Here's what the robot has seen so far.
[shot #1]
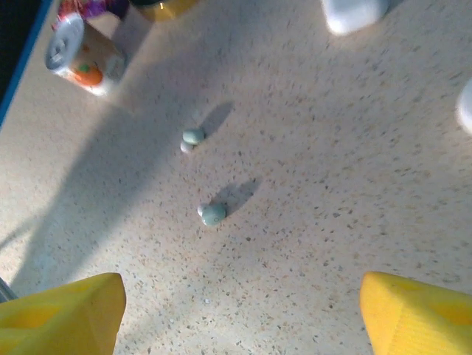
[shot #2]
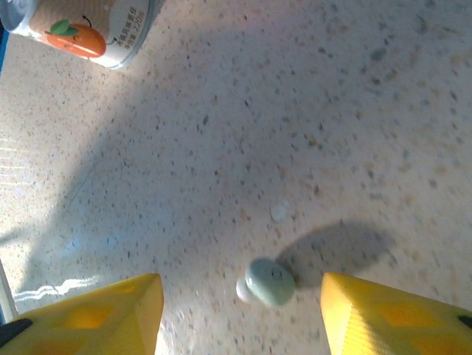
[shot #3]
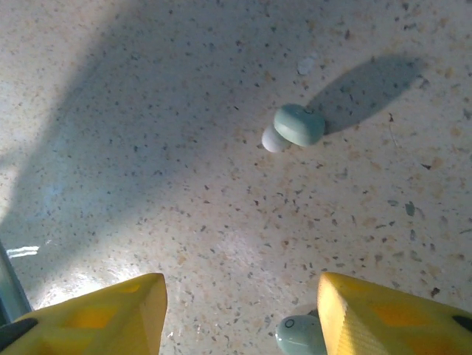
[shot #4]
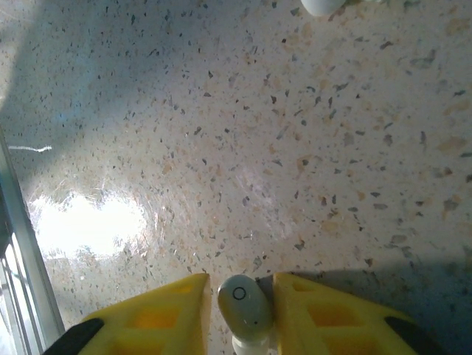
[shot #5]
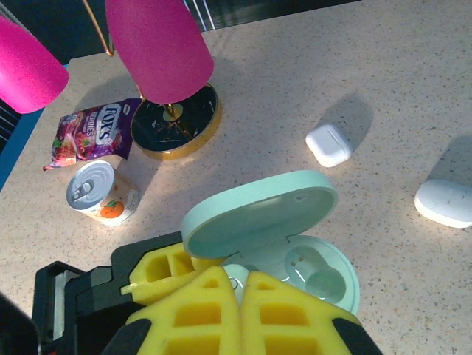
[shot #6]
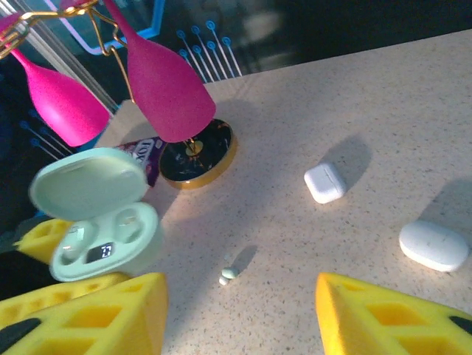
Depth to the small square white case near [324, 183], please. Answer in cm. approximately 38.3 cm
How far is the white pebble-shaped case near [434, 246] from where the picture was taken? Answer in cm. approximately 28.4 cm
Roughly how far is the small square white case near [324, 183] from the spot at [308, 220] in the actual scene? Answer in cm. approximately 5.3 cm
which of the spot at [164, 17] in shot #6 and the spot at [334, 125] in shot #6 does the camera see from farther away the spot at [164, 17] in shot #6
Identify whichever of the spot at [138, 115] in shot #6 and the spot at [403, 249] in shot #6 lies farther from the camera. the spot at [138, 115] in shot #6
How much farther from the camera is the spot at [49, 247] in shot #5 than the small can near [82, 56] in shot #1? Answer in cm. 10.7 cm
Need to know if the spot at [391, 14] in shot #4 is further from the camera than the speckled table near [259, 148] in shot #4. no
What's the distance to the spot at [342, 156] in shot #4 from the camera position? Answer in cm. approximately 8.1 cm
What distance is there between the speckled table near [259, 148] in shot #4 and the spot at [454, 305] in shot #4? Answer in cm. approximately 6.6 cm
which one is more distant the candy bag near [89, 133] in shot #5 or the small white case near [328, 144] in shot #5 the candy bag
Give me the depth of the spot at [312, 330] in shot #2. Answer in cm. approximately 11.4 cm
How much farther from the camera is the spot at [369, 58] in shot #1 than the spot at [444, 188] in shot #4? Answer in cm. 15.0 cm
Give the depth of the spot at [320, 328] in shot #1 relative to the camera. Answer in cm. approximately 19.1 cm
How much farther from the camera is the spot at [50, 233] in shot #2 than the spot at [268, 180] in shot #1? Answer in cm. 3.6 cm
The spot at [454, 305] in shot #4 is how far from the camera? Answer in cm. approximately 6.6 cm
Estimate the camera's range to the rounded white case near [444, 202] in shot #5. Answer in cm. approximately 28.6 cm
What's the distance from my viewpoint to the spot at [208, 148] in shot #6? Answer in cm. approximately 51.9 cm
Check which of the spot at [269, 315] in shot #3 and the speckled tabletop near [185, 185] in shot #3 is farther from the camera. the speckled tabletop near [185, 185] in shot #3
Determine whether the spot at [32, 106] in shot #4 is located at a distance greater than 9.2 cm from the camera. yes
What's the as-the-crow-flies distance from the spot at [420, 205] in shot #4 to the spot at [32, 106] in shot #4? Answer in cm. approximately 26.9 cm
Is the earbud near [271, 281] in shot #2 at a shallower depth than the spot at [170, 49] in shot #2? yes
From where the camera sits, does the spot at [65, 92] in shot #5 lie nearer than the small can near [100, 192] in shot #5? no
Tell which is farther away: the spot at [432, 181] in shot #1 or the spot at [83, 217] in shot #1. the spot at [83, 217] in shot #1
